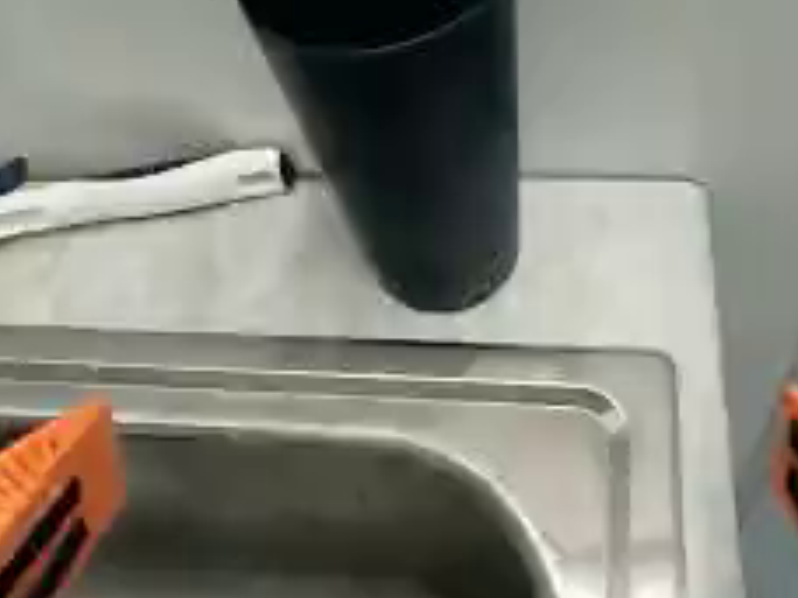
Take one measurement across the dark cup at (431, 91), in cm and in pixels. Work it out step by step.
Physical size ~ 7.6 cm
Edge pixels: (284, 95), (514, 90)
Size in the image = sqrt((514 - 284)**2 + (95 - 90)**2) = 230 px
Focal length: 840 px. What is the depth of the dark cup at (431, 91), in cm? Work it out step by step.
Distance = focal length * physical size / size in the image = 840 * 7.6 / 230 = 27.8 cm
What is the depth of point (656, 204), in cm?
40.0
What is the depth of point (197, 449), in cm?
37.8
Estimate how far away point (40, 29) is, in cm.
37.9
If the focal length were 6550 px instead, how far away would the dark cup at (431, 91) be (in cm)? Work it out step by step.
Distance = focal length * physical size / size in the image = 6550 * 7.6 / 230 = 216.4 cm
